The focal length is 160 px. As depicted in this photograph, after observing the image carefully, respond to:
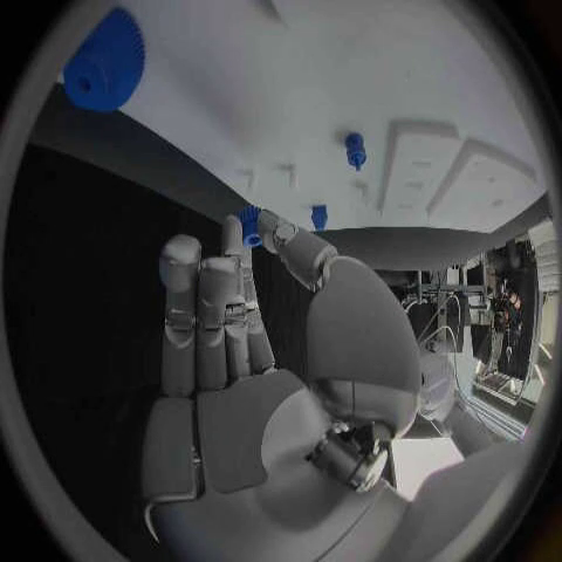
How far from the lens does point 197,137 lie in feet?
0.320

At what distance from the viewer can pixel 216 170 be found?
0.138 metres

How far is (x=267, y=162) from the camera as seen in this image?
12.8 centimetres

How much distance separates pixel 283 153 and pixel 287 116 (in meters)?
0.033

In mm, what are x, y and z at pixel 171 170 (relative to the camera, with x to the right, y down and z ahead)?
(-114, -96, 134)

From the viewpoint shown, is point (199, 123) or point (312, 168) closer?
point (199, 123)

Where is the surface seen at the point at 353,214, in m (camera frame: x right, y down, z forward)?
(0.106, -0.073, 0.198)

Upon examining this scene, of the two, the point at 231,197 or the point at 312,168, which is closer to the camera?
the point at 312,168

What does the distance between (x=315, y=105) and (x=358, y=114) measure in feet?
0.093

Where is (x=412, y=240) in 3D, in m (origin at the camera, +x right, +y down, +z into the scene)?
(0.267, -0.062, 0.239)

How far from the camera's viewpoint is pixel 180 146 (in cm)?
10.4

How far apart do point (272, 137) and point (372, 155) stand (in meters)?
0.081

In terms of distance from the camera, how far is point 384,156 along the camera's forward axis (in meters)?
0.096

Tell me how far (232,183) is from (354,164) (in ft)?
0.410

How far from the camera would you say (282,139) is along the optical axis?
0.103 m

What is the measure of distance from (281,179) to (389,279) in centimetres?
153.4

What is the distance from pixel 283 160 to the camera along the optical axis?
0.125 meters

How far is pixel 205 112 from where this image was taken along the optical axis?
0.257 feet

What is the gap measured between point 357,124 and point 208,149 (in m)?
0.117

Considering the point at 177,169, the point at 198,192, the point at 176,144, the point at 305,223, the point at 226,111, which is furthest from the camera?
the point at 305,223

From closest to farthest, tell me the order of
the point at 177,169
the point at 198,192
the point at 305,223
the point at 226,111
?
the point at 226,111
the point at 177,169
the point at 198,192
the point at 305,223

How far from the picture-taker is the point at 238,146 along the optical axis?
0.111m

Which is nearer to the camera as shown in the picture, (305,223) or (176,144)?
(176,144)
